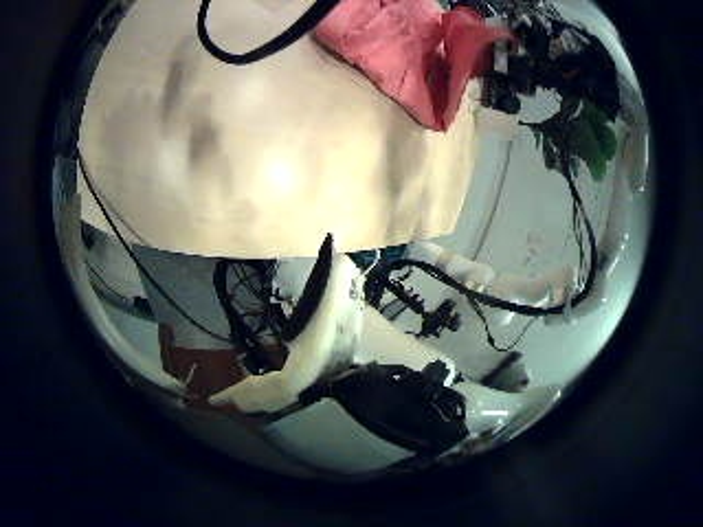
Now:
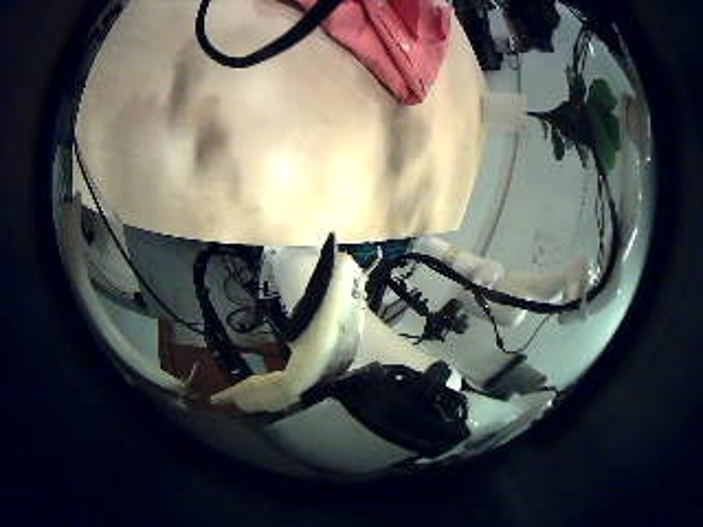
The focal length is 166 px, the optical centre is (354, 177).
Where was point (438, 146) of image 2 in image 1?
[433, 151]
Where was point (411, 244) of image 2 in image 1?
[407, 251]
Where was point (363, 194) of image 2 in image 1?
[361, 199]
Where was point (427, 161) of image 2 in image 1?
[422, 166]
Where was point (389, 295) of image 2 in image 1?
[387, 296]
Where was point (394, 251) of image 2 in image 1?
[391, 255]
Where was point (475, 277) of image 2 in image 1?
[467, 281]
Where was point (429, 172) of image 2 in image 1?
[424, 177]
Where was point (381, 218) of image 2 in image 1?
[377, 222]
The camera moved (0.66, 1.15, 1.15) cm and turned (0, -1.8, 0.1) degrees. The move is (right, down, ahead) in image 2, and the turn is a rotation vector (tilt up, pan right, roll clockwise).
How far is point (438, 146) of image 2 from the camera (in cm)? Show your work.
In image 1: (433, 151)
Lens distortion: small
With the camera's turn undone = (433, 151) rotated by (0, 1.8, -0.1) degrees = (439, 150)
Shift in y = 150 - 146 = 4 px, too small to triangulate
Depth ≈ 41.2 cm
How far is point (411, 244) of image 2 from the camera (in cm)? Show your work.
In image 1: (407, 251)
Lens distortion: small
With the camera's turn undone = (407, 251) rotated by (0, 1.8, -0.1) degrees = (413, 252)
Shift in y = 252 - 244 = 8 px, too small to triangulate
Depth ≈ 53.9 cm
